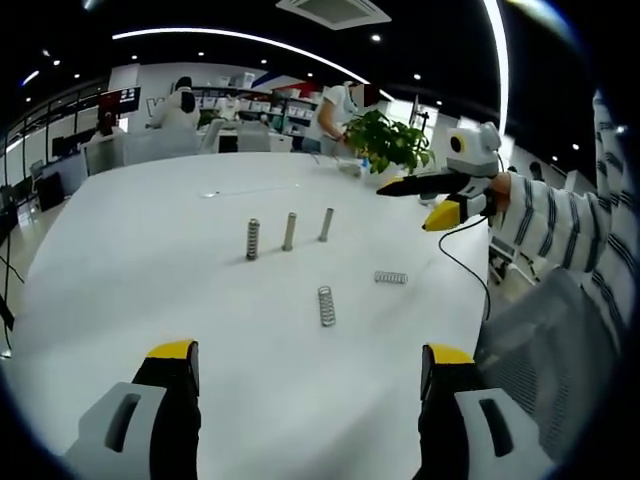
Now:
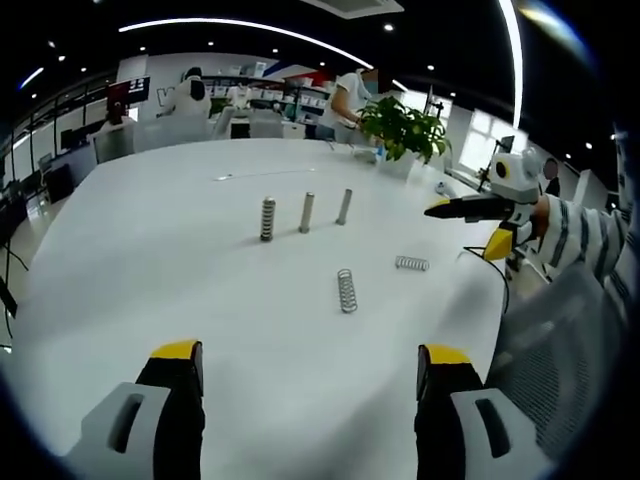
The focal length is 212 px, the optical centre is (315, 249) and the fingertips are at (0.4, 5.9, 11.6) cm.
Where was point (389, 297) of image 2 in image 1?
[368, 311]
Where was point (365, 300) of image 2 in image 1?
[344, 315]
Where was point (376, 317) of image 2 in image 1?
[357, 332]
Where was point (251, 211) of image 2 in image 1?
[237, 230]
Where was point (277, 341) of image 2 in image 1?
[264, 355]
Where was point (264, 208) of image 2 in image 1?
[249, 229]
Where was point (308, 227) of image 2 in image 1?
[291, 245]
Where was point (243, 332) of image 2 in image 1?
[233, 346]
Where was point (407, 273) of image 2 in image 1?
[386, 287]
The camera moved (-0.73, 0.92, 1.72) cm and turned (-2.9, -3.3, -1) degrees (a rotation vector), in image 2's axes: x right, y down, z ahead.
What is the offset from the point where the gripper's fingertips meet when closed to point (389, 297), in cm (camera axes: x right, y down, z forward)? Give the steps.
Same point in image 1: (368, 311)
Lens distortion: too large to triangulate
Depth by eye ≈ 22.8 cm
Right of the camera ≈ 8.5 cm
Down from the camera ≈ 5.5 cm
From the fingertips = (right, down, depth) − fingertips = (8.5, 5.5, 22.8) − (0.4, 5.9, 11.6) = (8.1, -0.4, 11.2) cm
If I closed now, would that point be between the fingertips? no
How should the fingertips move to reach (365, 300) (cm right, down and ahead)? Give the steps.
Same point in image 1: (344, 315)
Lens distortion: small
Corrected for the turn = (344, 315) rotated by (2.9, 3.3, 1) degrees = (355, 305)
Disparity in x = 355 − 365 = -10 px
Pixels from centre = 355 − 315 = 40 px
Depth = (focal length × move right − pixels from centre × move ahead) ÷ disparity = (212 × (-0.73) − 40 × 1.72) ÷ (-10) = (-154.76 − 68.8) ÷ (-10) = -223.56 ÷ (-10) = 22.4 cm
Right of the camera ≈ 5.5 cm
Down from the camera ≈ 5.6 cm
From the fingertips = (right, down, depth) − fingertips = (5.5, 5.6, 22.4) − (0.4, 5.9, 11.6) = (5.1, -0.3, 10.8) cm
If I closed now, would that point be between the fingertips? no
